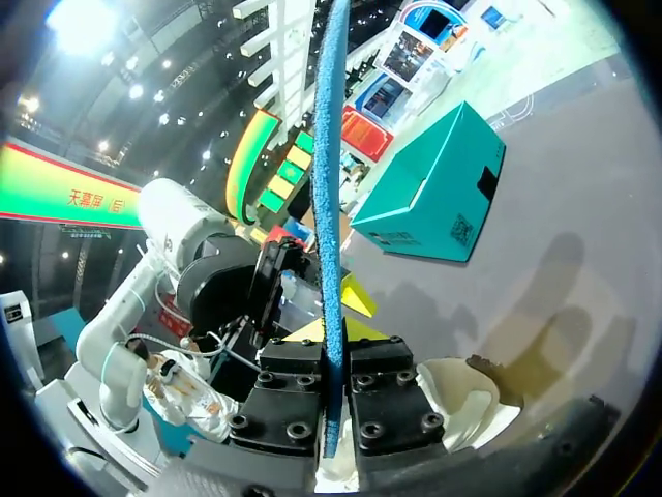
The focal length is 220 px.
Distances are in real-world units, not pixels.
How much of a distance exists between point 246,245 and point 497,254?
0.339 m

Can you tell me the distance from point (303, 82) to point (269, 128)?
2.441m

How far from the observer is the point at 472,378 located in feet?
0.379

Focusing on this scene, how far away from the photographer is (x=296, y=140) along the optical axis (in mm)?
7259

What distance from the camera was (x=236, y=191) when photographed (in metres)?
7.015

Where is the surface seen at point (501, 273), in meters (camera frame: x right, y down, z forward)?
(0.227, 0.049, 0.235)

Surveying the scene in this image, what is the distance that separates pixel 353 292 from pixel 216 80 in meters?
6.783

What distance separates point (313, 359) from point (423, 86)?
682.6 cm

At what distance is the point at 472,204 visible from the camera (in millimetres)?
317

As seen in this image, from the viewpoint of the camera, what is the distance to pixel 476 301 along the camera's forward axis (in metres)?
0.252

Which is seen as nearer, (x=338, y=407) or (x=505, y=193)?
(x=338, y=407)

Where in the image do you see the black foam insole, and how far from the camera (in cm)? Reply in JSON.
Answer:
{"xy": [329, 207], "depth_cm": 6.7}

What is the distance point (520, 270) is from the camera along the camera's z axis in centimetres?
20.5

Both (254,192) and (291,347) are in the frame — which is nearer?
(291,347)

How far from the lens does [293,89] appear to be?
6617 millimetres

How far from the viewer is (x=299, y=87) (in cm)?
675.8

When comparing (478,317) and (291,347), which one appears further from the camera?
(478,317)

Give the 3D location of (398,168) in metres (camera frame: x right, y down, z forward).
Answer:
(0.209, -0.232, 0.683)
